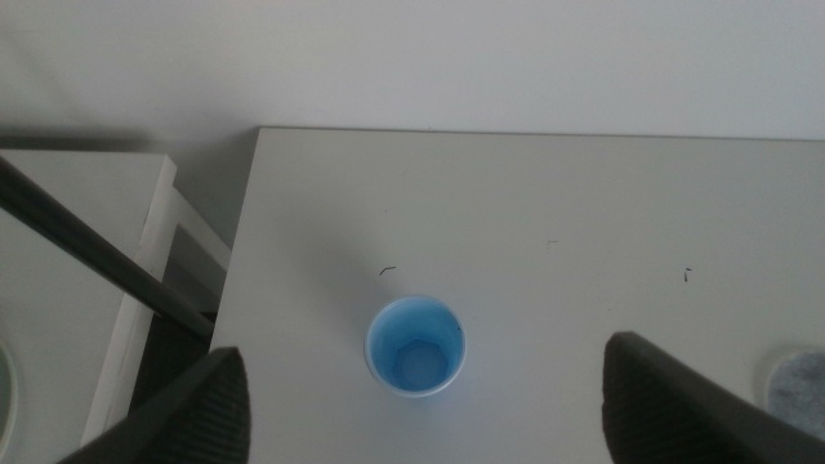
Does nudging the cup on its right side, as the camera sees it, move it farther or closer, relative to the dark bar?
Answer: closer
Which of the dark bar or the cup could be slid right, as the camera sees it, without getting any closer to the other?
Answer: the cup
